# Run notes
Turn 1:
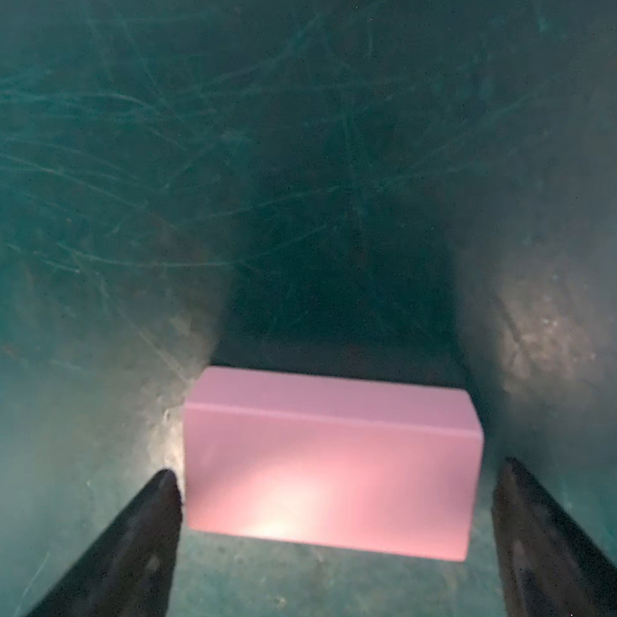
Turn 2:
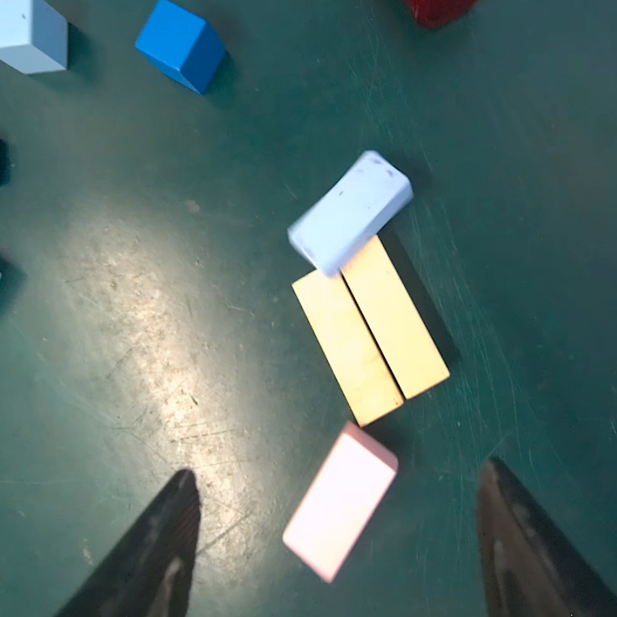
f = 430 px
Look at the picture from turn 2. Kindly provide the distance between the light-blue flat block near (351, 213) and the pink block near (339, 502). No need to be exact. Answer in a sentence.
I'd say 127mm.
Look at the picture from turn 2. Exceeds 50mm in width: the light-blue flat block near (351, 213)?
no
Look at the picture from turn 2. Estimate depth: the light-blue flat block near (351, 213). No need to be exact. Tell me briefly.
Looks like 214mm.
